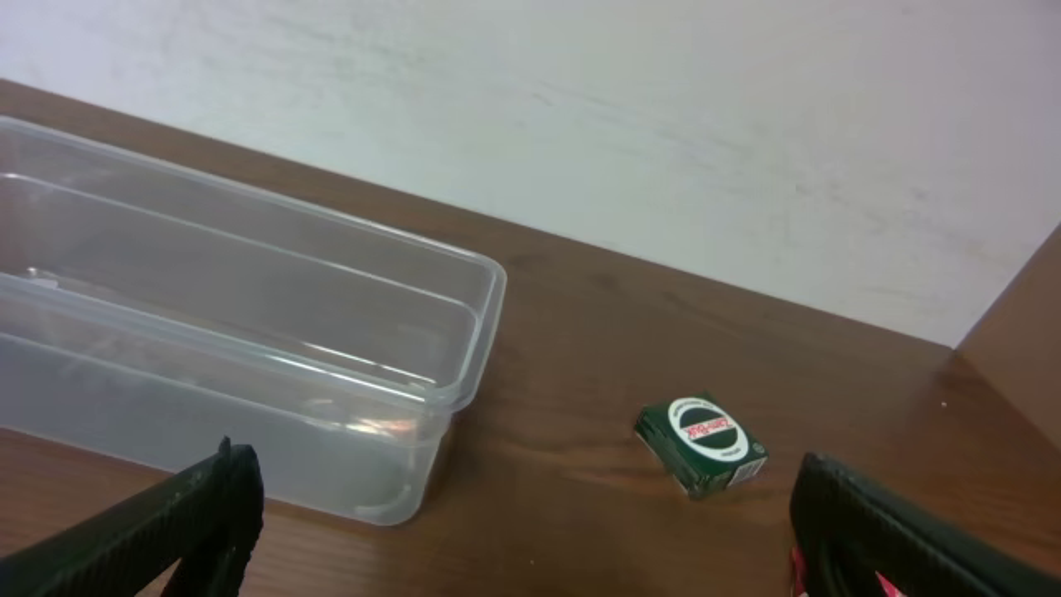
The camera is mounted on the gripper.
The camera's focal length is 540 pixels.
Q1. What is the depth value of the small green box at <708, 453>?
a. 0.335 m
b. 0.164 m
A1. a. 0.335 m

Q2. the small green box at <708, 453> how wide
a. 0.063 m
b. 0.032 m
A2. a. 0.063 m

